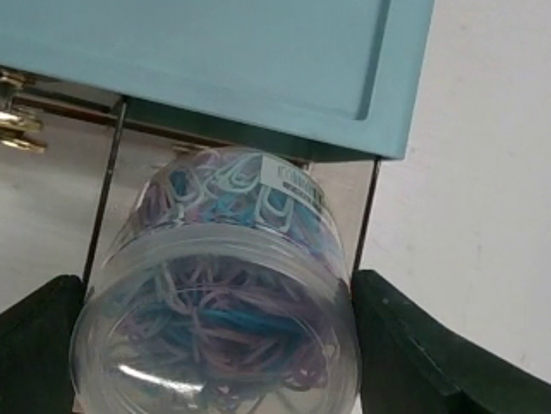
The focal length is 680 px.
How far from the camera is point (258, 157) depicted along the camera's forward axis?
0.563 feet

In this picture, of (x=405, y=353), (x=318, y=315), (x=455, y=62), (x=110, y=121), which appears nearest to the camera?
(x=405, y=353)

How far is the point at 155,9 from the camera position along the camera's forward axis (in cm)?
17.7

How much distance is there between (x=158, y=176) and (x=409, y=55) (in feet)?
0.265

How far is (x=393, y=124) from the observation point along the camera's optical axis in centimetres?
19.6

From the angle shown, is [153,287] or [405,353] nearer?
[405,353]

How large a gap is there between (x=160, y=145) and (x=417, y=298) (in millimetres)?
158

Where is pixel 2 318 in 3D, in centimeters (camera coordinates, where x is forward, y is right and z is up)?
(11.3, -4.6, -1.9)

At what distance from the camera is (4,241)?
30.4 centimetres

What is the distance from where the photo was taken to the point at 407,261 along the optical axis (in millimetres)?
363

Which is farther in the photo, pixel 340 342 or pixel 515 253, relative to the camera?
pixel 515 253

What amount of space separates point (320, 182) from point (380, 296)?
0.222 metres

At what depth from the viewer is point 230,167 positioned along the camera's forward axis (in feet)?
0.540

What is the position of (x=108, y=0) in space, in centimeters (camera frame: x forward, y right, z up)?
(17.3, -4.3, 5.3)

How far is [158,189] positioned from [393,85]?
0.077 meters

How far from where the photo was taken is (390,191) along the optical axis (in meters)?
0.359

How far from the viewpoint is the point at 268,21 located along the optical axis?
0.611 ft

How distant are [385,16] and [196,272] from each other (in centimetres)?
10.3

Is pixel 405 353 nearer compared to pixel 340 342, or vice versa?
pixel 405 353

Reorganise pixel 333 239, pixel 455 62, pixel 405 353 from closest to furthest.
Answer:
pixel 405 353 < pixel 333 239 < pixel 455 62

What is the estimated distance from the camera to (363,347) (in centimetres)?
13.6

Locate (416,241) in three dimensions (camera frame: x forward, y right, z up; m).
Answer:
(0.364, 0.074, -0.018)

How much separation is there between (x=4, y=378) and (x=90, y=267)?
0.733 feet
